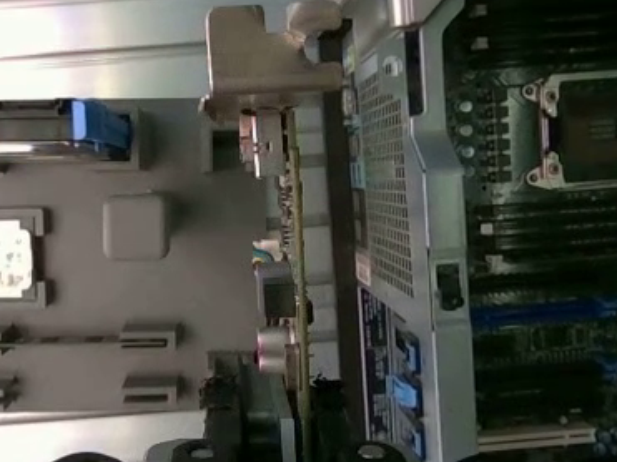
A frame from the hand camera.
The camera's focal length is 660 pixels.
Could you estimate how far the point at column 45, row 268 is from the camera (millimeters)? Reply in plain English.
Answer: Seen from the camera, the point at column 45, row 268 lies at a depth of 419 mm.
depth from camera for the point at column 4, row 52
[millimeters] Reply in plain English.
Answer: The depth of the point at column 4, row 52 is 412 mm.
How far into the scene is the point at column 360, row 220, counting from the camera (millimeters)? Reply in plain English.
Answer: The distance between the camera and the point at column 360, row 220 comes out to 413 mm.
Estimate the distance from the camera to the point at column 389, row 248. [millimeters] Reply in plain English.
Answer: The point at column 389, row 248 sits 348 mm from the camera.
What is the true 3D distance from the point at column 389, row 248 to the point at column 2, row 261 (millimeters)? Reply in plain English.
Answer: Measured point to point, the point at column 389, row 248 and the point at column 2, row 261 are 243 mm apart.
Roughly how far is the point at column 4, row 52 from the point at column 360, row 220 in the actual scene (millimeters)? Reply in plain English.
Answer: The estimated distance from the point at column 360, row 220 to the point at column 4, row 52 is 259 mm.
